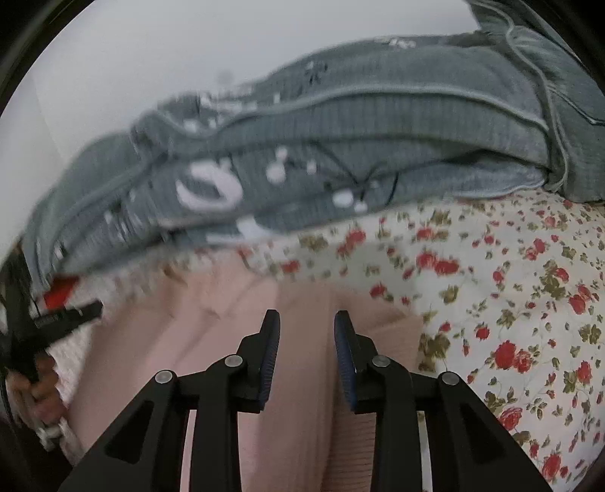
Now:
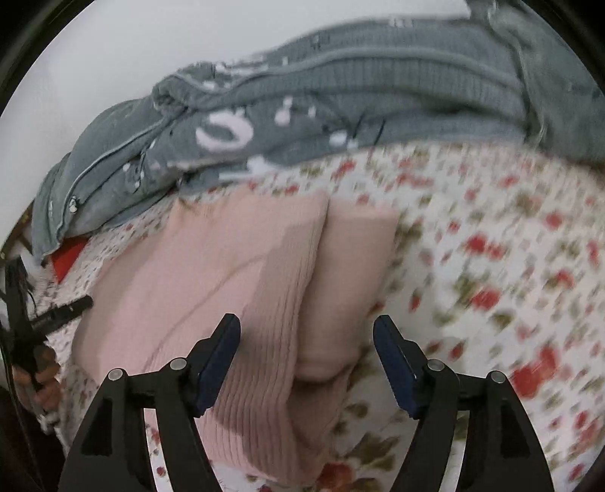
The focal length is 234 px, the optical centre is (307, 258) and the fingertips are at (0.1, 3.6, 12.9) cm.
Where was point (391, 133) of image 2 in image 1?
[405, 191]
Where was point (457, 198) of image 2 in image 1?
[485, 282]
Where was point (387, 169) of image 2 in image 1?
[403, 242]
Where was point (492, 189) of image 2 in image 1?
[520, 263]
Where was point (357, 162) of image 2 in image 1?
[368, 231]
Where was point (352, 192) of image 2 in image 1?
[364, 276]
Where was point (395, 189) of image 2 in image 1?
[415, 272]
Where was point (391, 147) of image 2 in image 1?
[407, 209]
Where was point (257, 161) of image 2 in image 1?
[248, 223]
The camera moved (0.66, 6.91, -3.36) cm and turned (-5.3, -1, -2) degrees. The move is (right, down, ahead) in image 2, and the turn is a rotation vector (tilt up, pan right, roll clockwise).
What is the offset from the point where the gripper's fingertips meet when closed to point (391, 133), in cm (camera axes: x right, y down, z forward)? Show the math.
In image 1: (405, 191)
Lens distortion: too large to triangulate
Estimated depth ≈ 25.4 cm
Right of the camera ≈ 10.6 cm
Down from the camera ≈ -15.8 cm
From the fingertips = (right, down, depth) - fingertips = (10.6, -15.8, 25.4) - (0.1, 3.6, 12.9) = (10.5, -19.4, 12.5) cm
Would the fingertips close on that exact spot? no
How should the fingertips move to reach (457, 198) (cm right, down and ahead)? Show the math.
In image 1: (485, 282)
Lens distortion: too large to triangulate
Estimated depth ≈ 17.7 cm
Right of the camera ≈ 13.7 cm
Down from the camera ≈ -5.5 cm
From the fingertips = (right, down, depth) - fingertips = (13.7, -5.5, 17.7) - (0.1, 3.6, 12.9) = (13.6, -9.1, 4.8) cm
Would the fingertips close on that exact spot? no
